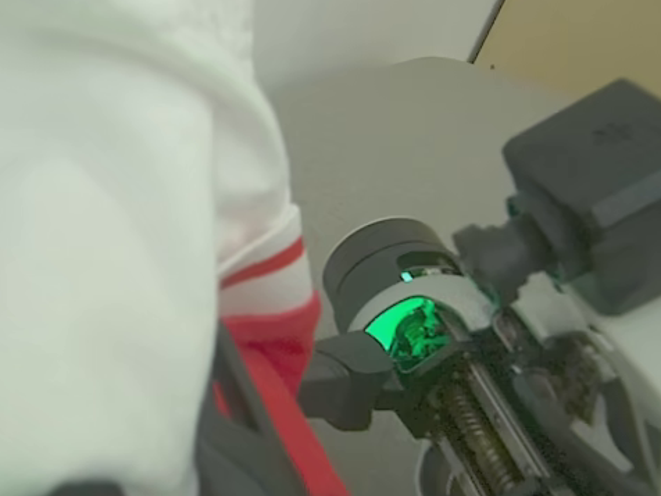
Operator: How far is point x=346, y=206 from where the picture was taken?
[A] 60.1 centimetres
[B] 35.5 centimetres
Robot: A
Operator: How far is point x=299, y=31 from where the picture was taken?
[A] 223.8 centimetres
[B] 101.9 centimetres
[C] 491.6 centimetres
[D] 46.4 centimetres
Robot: B
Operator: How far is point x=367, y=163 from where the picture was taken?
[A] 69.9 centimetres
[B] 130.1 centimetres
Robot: A
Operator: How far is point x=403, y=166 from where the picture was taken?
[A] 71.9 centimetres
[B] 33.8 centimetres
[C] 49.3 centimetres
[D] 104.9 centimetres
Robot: A
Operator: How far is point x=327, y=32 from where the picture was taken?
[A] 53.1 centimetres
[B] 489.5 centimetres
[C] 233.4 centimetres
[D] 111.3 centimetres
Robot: D
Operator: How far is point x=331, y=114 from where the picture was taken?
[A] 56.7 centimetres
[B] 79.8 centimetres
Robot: B
